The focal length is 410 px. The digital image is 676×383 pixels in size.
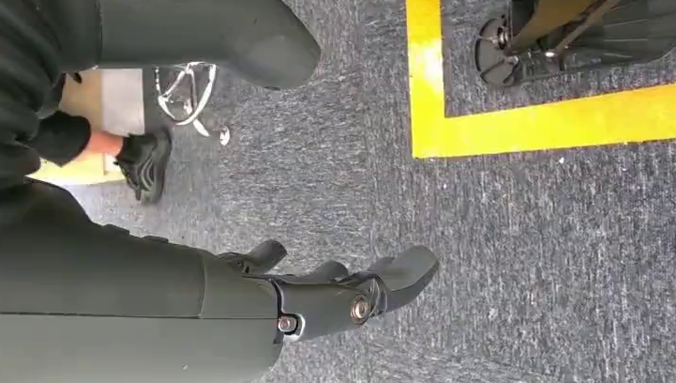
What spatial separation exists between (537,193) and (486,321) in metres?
0.231

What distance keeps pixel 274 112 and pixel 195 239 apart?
537 millimetres

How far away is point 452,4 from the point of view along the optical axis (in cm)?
69.0

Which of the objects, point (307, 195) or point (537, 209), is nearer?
point (537, 209)

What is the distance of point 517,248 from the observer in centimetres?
64.4

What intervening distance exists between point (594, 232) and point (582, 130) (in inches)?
5.62

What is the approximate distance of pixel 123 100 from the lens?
138.6 centimetres

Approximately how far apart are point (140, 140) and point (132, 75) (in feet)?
0.762

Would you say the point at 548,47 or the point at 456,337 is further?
the point at 456,337

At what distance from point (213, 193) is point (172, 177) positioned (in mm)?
226

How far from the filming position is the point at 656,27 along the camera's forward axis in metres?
0.507

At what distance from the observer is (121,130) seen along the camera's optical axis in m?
1.390

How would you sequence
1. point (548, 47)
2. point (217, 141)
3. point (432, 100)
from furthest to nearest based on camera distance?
point (217, 141) > point (432, 100) > point (548, 47)

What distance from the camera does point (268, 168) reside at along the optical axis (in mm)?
1023

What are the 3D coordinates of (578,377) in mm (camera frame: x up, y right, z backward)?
(-273, 350, -597)

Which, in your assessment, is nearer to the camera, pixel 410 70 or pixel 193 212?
pixel 410 70

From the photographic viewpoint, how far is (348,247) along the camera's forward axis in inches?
34.55

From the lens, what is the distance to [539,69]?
1.934 ft

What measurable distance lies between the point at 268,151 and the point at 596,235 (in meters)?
0.715

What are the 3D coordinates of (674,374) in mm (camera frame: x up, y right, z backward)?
(-232, 427, -524)

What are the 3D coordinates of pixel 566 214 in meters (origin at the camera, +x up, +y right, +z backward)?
(-0.034, 0.331, -0.595)

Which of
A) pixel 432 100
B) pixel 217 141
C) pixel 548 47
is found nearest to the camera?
pixel 548 47

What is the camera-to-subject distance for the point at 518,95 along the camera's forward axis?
0.632 m
